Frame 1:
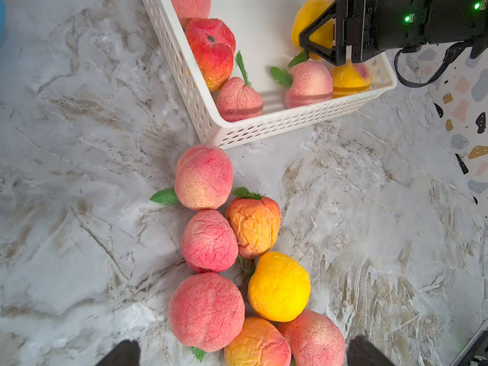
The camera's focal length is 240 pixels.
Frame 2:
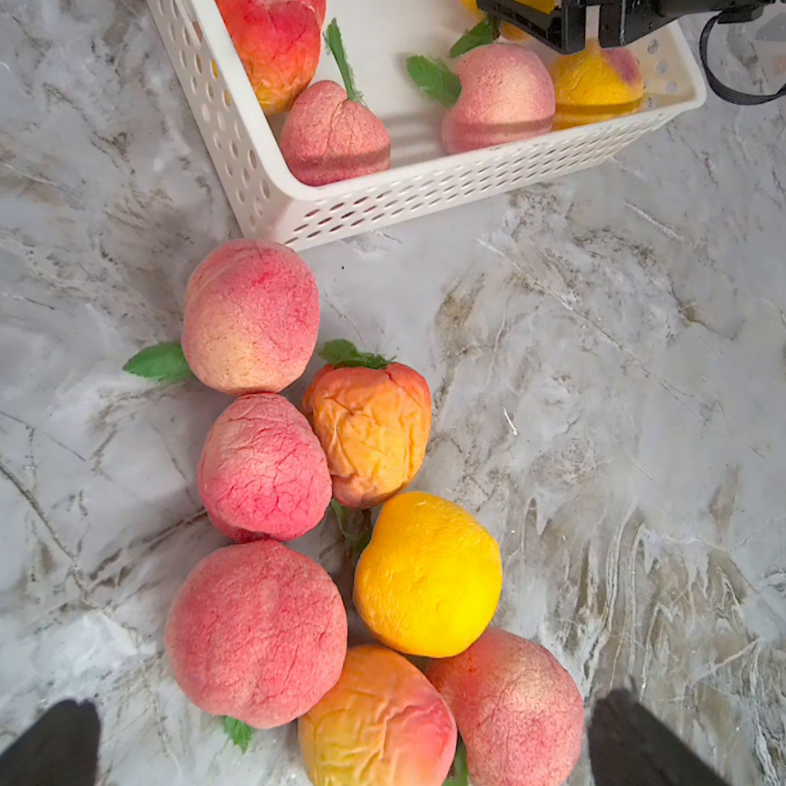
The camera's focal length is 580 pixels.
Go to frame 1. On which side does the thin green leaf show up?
Left
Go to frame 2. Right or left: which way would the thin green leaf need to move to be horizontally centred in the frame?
Right
